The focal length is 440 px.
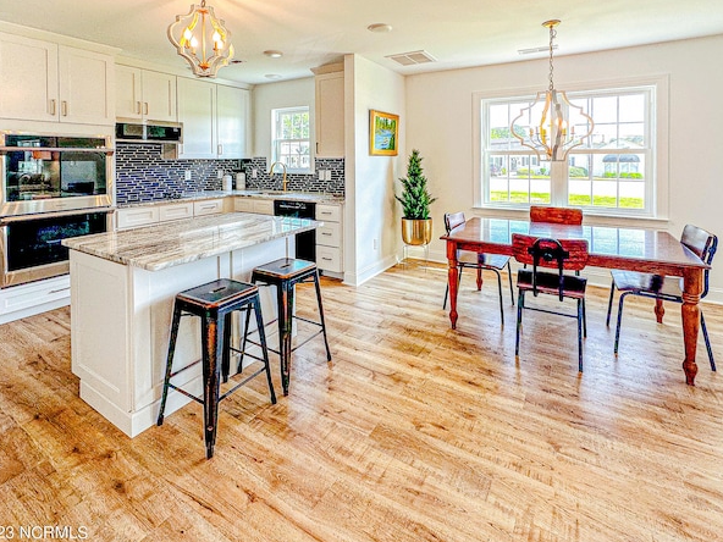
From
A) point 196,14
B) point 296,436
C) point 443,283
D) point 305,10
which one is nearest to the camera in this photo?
point 296,436

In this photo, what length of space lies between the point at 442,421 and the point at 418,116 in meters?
4.43

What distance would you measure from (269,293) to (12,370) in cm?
173

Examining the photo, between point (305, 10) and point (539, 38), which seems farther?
point (539, 38)

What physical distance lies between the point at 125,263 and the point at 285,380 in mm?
1101

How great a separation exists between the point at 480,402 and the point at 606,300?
2.57 m

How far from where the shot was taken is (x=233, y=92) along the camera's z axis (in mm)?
5991

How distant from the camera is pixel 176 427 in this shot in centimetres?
228

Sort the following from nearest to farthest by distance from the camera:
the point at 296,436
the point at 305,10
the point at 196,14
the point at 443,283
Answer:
the point at 296,436 → the point at 196,14 → the point at 305,10 → the point at 443,283

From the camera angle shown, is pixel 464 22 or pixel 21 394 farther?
pixel 464 22

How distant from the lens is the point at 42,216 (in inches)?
148

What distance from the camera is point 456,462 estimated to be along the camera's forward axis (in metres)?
2.04

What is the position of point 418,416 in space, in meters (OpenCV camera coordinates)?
(0.31, 0.79, 2.41)

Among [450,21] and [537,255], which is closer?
[537,255]

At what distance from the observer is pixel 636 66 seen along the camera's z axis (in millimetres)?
4438

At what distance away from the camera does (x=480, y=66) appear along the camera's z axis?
206 inches

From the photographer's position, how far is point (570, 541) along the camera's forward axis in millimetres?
1614

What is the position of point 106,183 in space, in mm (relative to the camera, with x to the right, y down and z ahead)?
(-2451, -841, 4220)

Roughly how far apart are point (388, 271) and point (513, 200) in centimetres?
173

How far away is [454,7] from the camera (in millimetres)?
3281

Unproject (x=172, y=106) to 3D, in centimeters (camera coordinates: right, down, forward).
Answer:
(-221, -192, 513)

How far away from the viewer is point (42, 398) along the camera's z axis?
253 cm

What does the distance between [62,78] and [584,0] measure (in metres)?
4.24
